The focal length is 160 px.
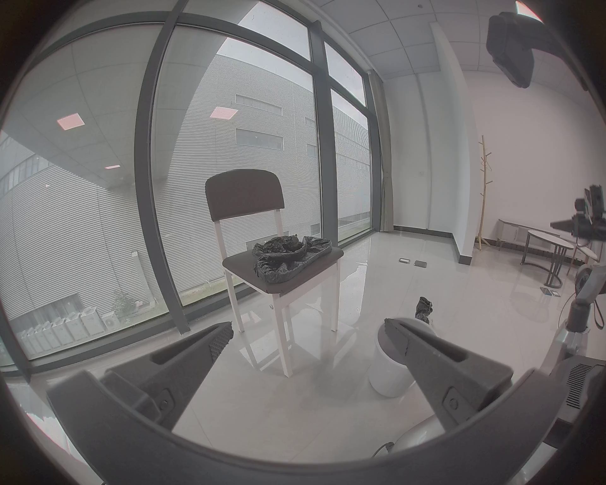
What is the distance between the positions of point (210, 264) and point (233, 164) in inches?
26.73

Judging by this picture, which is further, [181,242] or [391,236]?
[391,236]

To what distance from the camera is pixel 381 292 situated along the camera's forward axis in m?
1.079

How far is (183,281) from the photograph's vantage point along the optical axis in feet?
2.809

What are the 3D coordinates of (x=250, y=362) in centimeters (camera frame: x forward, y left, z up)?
(60.9, 23.1, -52.5)

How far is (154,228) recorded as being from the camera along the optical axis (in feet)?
1.921

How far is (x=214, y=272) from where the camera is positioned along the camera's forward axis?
3.283 feet

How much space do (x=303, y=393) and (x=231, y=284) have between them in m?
0.545

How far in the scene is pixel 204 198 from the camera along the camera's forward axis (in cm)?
88.9

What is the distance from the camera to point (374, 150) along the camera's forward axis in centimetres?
244.6

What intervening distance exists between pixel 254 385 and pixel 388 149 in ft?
10.700

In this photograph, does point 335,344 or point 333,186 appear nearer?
point 335,344

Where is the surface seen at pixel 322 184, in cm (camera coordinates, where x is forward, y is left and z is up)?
(160.4, -20.1, 60.3)

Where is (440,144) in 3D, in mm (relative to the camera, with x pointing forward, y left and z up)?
(1923, -2257, 1626)

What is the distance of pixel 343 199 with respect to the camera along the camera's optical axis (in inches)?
78.48

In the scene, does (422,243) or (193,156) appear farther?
(422,243)

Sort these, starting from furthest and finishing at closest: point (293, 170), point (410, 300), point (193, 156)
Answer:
point (293, 170) > point (410, 300) > point (193, 156)

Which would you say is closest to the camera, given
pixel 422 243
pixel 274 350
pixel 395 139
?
pixel 274 350

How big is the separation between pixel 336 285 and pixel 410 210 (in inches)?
106.56

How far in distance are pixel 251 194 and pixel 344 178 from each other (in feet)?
5.167

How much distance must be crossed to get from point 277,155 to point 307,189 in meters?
0.447

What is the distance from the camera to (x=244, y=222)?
1.114 metres

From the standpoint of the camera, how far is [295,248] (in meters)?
0.584
